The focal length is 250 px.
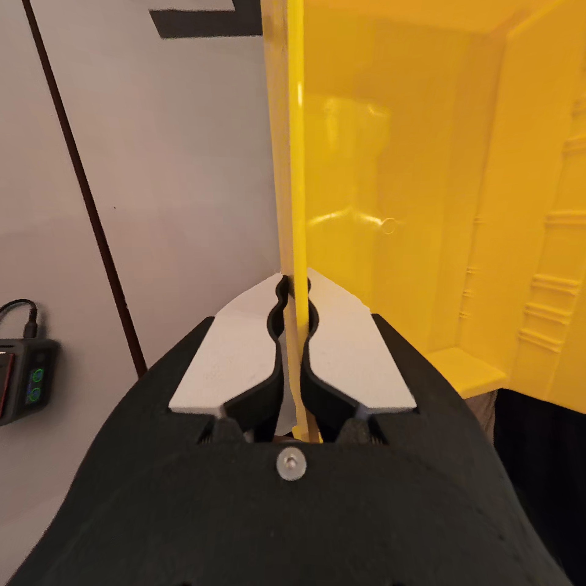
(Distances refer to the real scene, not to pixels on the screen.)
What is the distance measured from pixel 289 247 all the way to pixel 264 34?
125 millimetres

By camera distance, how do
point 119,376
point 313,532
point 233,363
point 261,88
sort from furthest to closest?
1. point 261,88
2. point 119,376
3. point 233,363
4. point 313,532

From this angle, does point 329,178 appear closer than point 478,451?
No

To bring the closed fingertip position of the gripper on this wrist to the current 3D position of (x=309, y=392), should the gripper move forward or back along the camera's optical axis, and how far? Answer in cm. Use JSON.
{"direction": "back", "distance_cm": 7.2}

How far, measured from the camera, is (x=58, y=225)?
0.29 metres

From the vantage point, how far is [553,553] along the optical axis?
287mm

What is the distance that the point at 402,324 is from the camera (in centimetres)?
22.4

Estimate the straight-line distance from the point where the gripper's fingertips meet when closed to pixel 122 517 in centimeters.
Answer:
11.6

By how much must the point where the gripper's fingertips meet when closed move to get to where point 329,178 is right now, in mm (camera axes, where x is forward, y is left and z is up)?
(31, -25, 71)

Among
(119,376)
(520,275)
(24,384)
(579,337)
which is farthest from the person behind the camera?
(119,376)

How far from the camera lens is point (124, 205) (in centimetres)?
30.8

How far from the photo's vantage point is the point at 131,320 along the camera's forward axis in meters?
0.30

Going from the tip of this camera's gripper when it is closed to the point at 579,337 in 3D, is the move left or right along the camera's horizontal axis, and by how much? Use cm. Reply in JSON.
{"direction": "right", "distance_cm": 19.8}

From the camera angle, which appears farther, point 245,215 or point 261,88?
point 261,88

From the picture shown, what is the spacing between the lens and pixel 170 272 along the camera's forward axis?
0.31 metres

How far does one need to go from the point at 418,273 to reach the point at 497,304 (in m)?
0.07

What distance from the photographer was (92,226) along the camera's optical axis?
0.30 meters

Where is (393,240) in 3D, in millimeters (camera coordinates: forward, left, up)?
(201, -82, 43)

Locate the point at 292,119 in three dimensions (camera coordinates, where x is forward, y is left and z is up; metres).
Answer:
(0.087, 0.000, 0.061)

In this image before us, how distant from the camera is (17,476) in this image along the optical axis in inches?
9.84

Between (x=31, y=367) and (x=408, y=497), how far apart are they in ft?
1.11

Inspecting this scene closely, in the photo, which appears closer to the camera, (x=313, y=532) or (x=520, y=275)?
(x=313, y=532)

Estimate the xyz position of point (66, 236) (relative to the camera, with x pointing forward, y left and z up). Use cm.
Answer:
(29.2, 26.9, 6.8)

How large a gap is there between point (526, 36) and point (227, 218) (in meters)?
0.31

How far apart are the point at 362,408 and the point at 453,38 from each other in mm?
252

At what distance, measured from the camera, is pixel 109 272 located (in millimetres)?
298

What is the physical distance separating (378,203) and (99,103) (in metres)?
0.39
